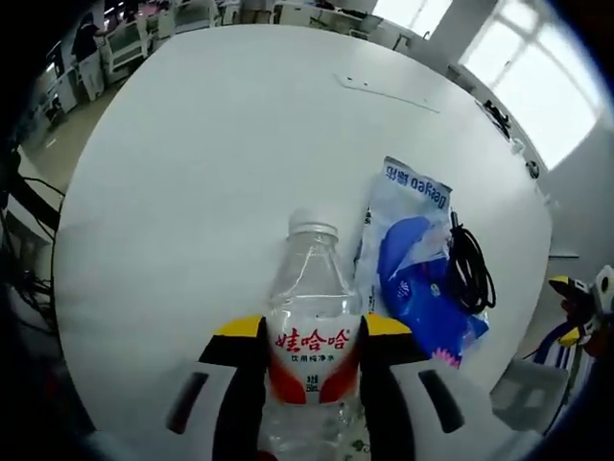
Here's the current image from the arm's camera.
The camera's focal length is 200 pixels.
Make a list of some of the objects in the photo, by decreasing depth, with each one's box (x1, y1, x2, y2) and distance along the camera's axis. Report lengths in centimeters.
coiled black cable: [448, 211, 496, 315], 16.0 cm
blue plastic packet: [355, 158, 487, 367], 14.7 cm

